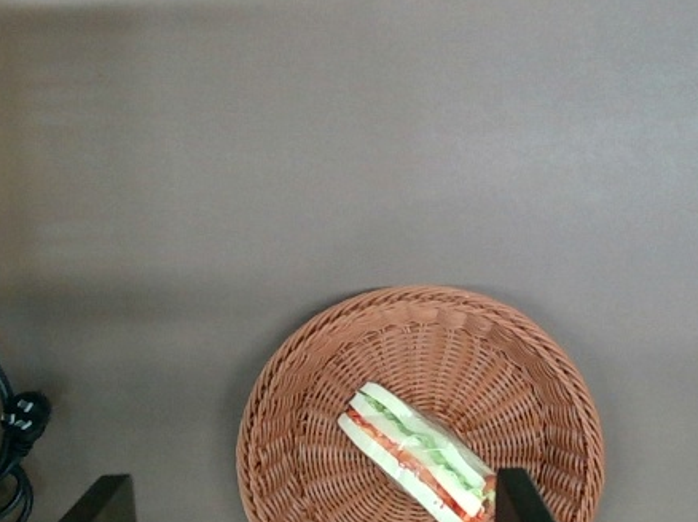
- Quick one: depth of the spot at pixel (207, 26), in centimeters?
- 52.1 centimeters
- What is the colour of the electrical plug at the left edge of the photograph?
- The plug is black.
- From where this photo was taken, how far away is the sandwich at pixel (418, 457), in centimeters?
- 45.3 centimeters
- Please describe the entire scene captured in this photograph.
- A round, woven brown basket rests on a plain grey surface and holds a wrapped sandwich with green and reddish fillings. A black plug and its cable lie at the left edge of the view. Two dark gripper fingers are visible at the bottom, one of them overlapping the basket.
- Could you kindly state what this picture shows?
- The picture shows a sandwich in a round wicker basket on a grey surface, with a black plug and cable at the left and dark gripper fingers along the bottom edge.
